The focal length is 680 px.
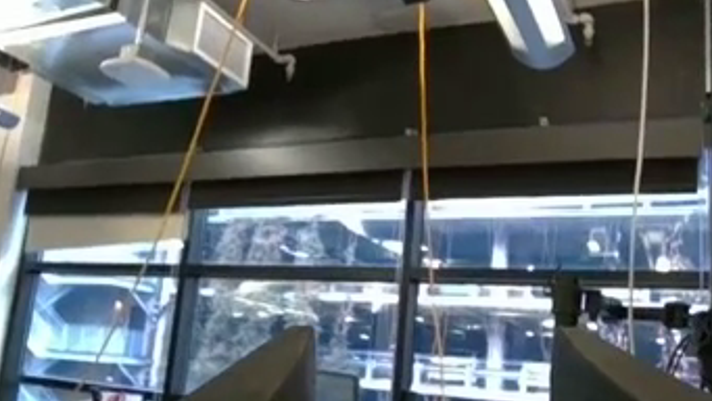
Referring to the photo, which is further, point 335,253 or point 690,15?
point 335,253

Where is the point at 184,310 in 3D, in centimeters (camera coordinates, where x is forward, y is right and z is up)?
(413.2, -104.9, -67.5)

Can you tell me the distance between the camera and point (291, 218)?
395.5 centimetres

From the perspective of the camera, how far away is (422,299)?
137.88 inches

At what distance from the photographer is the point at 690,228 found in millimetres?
3038

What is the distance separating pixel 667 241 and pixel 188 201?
2779 millimetres

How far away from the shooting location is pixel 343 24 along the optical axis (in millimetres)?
3754

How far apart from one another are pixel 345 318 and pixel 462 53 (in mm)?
1549

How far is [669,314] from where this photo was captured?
1262 mm

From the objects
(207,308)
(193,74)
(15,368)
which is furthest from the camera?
(15,368)

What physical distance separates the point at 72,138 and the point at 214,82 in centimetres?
160.0

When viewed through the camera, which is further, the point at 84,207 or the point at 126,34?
the point at 84,207

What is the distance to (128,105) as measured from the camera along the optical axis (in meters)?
4.563

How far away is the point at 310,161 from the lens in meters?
3.824

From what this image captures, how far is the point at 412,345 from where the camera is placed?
11.365 feet

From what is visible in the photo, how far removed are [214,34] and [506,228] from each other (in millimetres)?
1823

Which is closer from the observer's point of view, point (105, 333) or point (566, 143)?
point (566, 143)

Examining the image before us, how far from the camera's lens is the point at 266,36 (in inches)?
155.68

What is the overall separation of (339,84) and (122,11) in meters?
1.215

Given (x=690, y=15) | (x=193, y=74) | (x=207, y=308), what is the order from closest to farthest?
(x=690, y=15)
(x=193, y=74)
(x=207, y=308)

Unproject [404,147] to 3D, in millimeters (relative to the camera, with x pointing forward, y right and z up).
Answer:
(3598, 254, 277)

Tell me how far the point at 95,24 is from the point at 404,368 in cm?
228.9

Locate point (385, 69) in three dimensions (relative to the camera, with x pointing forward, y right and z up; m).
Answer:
(3.786, 0.162, 0.716)
